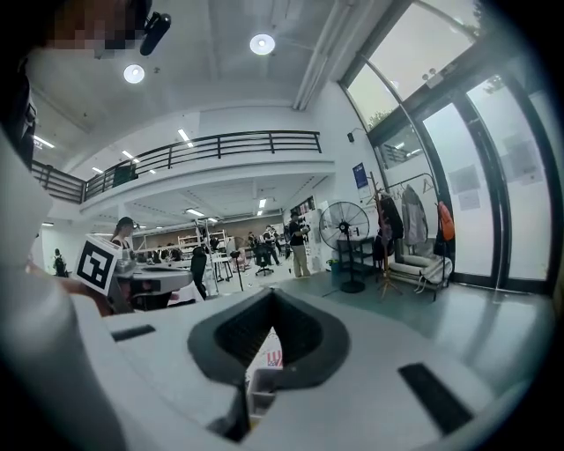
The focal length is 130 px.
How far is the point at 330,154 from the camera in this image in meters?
2.93

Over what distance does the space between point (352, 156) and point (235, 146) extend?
256.7cm

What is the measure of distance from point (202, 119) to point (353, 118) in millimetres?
3675

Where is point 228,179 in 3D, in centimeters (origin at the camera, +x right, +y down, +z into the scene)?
(-91.4, -92.2, 251.0)

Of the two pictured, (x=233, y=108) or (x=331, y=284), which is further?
(x=233, y=108)

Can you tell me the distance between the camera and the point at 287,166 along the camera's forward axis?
273.5cm

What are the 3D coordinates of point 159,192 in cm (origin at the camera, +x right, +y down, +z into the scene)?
(-242.6, -69.2, 224.3)

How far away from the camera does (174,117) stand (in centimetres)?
292.4

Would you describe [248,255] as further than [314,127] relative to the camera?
Yes

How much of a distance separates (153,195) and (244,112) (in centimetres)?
312.7

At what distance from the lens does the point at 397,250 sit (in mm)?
1915

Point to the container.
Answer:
[262,385]

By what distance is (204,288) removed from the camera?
1716 millimetres

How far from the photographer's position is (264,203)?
4570 millimetres

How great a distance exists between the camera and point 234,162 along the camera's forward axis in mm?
2486

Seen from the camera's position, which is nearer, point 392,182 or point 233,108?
point 392,182

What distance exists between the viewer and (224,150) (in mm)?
2736

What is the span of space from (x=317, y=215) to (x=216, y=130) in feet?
11.16
